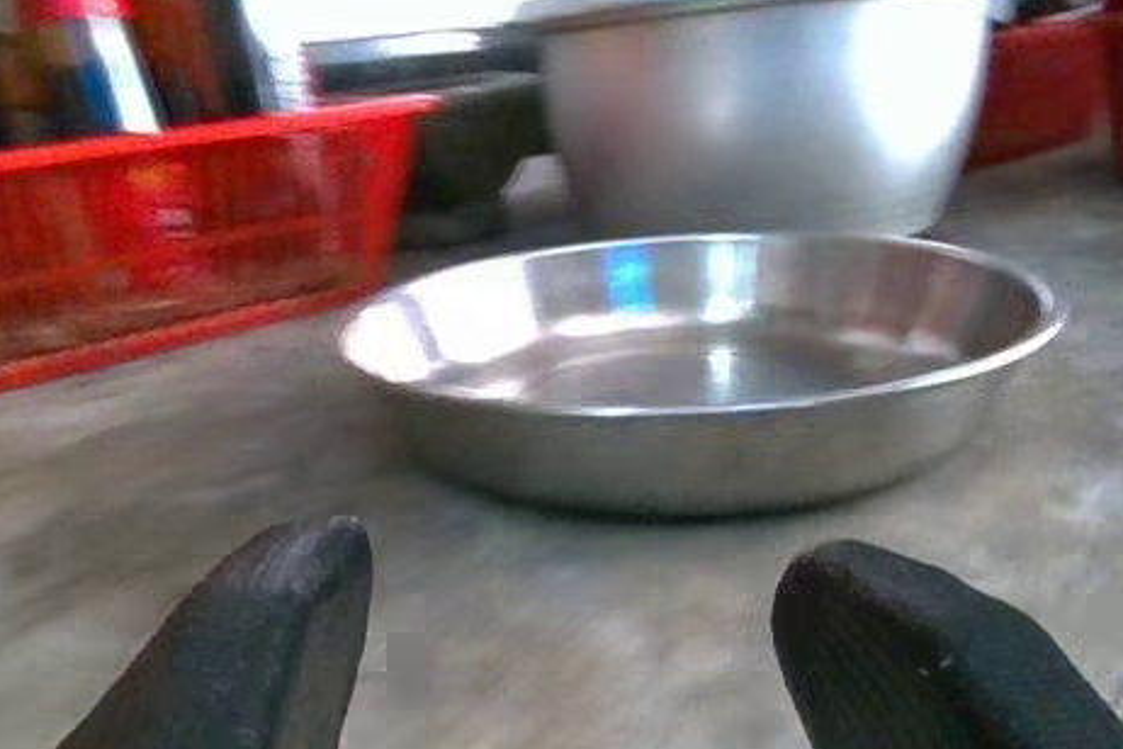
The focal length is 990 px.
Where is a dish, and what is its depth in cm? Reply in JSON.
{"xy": [696, 368], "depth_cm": 30.4}
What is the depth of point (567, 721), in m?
0.163
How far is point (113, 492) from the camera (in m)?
0.272
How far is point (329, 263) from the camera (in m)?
0.434
